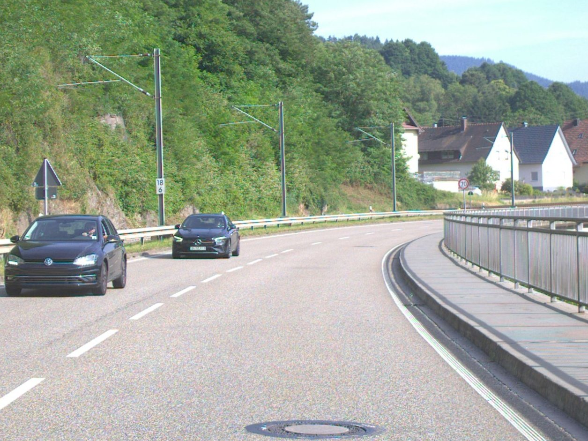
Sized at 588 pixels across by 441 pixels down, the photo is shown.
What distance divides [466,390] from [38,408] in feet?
12.6

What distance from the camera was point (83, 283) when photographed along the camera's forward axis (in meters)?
28.8

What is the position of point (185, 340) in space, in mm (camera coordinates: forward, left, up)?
(18849, 1280, -1409)

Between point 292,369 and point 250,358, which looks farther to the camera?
point 250,358

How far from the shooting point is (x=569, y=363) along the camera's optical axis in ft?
47.8

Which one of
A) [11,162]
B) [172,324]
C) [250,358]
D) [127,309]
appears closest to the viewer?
[250,358]

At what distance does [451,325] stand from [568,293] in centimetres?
182

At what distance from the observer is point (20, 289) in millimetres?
29877

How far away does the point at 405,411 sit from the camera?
1236cm

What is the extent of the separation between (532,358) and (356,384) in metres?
1.93

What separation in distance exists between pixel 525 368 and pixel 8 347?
5930 millimetres

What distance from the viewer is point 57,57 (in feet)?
245

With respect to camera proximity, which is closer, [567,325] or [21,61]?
[567,325]

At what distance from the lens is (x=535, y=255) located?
1027 inches

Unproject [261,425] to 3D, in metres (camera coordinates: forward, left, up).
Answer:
(11.41, 0.23, -1.45)

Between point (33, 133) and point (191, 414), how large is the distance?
189 feet

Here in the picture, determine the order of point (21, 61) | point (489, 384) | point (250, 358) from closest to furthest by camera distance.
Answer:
point (489, 384) → point (250, 358) → point (21, 61)

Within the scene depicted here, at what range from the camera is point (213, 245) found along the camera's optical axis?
168ft

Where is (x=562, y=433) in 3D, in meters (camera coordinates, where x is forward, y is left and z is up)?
(11.28, -1.88, -1.48)

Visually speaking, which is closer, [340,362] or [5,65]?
[340,362]

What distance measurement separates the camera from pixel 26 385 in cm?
1376

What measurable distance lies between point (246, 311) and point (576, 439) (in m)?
13.5

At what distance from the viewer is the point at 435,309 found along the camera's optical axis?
25.0m
